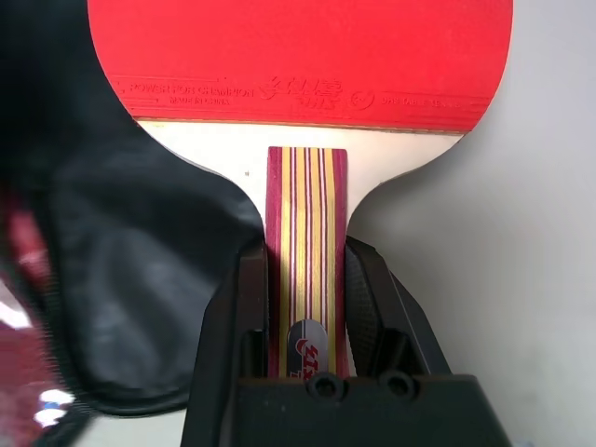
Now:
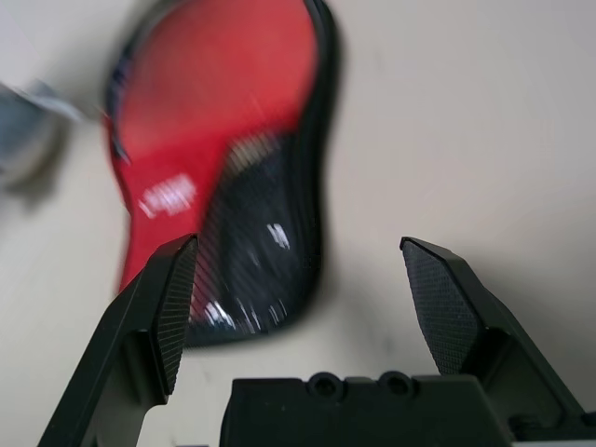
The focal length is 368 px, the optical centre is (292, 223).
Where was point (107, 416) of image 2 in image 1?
on the gripper
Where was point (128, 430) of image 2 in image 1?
on the gripper
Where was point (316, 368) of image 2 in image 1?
hidden
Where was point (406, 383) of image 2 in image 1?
on the gripper
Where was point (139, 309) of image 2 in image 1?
on the gripper
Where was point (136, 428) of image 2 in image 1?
on the gripper
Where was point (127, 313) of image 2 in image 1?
on the gripper
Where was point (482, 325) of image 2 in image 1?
on the gripper
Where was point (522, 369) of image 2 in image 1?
on the gripper
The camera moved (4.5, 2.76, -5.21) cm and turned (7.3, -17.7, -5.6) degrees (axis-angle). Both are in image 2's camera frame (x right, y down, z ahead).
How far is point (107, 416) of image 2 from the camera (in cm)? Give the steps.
Match in image 1: it moves with the camera, so can't triangulate
Depth by eye ≈ 6.6 cm
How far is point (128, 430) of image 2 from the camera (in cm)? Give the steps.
Match in image 1: it moves with the camera, so can't triangulate
Depth by eye ≈ 7.6 cm
